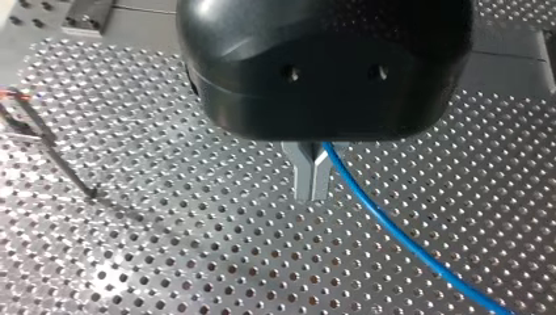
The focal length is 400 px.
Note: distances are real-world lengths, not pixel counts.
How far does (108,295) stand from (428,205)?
1.086 feet

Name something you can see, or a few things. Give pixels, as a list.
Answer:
- blue cable [405, 242]

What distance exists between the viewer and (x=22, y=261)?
379 millimetres

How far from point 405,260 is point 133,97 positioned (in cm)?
35.1

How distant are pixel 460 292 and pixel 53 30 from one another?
0.56 meters

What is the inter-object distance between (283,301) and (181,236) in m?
0.12

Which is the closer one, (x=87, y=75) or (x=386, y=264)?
(x=386, y=264)

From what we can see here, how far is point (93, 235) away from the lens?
394 millimetres

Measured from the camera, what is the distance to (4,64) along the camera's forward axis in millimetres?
476

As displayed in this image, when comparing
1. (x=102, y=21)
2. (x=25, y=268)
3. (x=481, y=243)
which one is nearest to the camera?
(x=25, y=268)

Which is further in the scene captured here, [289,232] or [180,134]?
[180,134]

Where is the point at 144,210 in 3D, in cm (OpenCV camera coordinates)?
(-14.0, 4.2, 40.7)

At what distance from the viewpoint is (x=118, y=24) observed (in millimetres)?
513

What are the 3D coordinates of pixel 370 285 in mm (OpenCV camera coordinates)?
(85, 112, 386)

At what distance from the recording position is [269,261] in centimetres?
39.1

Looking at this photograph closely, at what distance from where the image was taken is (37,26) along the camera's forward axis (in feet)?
1.65

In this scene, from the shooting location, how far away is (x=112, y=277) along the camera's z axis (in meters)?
0.38

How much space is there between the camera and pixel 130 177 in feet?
1.39
